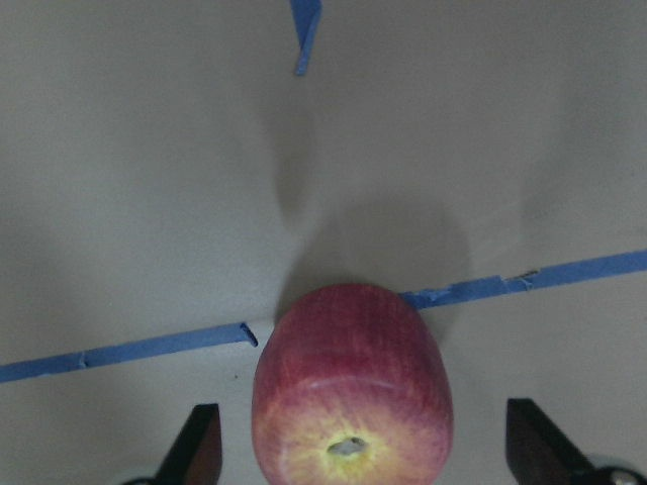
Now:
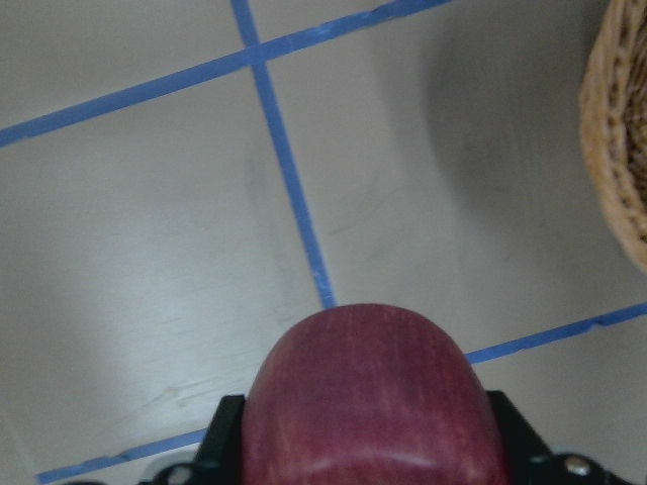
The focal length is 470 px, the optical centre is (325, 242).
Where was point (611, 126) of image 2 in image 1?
out of view
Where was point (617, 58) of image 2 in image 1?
out of view
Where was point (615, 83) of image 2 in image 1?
out of view
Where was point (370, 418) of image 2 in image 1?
moved
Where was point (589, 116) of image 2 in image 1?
out of view
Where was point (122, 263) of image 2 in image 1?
out of view
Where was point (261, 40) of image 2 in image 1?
out of view
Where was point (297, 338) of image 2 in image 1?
moved
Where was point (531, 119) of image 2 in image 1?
out of view
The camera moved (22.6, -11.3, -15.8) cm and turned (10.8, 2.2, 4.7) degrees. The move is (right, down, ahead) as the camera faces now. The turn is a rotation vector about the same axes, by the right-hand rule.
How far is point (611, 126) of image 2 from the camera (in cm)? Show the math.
In image 1: out of view, so can't triangulate
Depth by eye ≈ 23.1 cm
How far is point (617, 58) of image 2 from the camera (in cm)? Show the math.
In image 1: out of view, so can't triangulate
Depth by eye ≈ 22.4 cm
